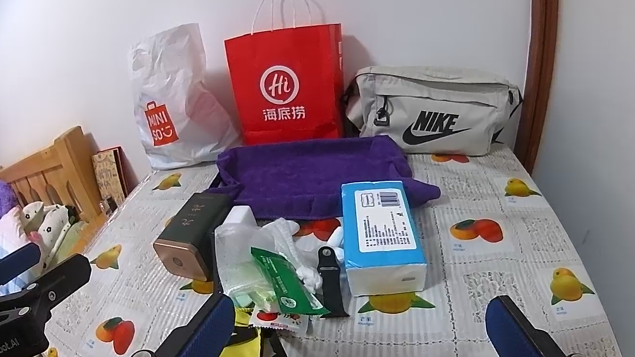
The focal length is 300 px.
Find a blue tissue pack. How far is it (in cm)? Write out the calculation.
Position in the image: (383, 232)
Edge pixels: (343, 239), (418, 236)
Span in pixels = √((418 - 343)² + (239 - 236)²) = 75 px
True span ≈ 8.8 cm
Depth = focal length · true span / span in pixels = 300 · 8.8 / 75 = 35.2 cm
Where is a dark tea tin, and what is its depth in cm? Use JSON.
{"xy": [191, 232], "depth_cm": 34.5}
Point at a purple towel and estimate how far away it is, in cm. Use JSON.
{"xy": [316, 172], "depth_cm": 55.9}
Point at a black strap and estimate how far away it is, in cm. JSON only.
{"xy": [330, 283], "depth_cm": 33.8}
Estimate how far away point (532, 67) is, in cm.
59.8
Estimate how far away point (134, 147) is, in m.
0.754
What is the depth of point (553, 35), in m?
0.508
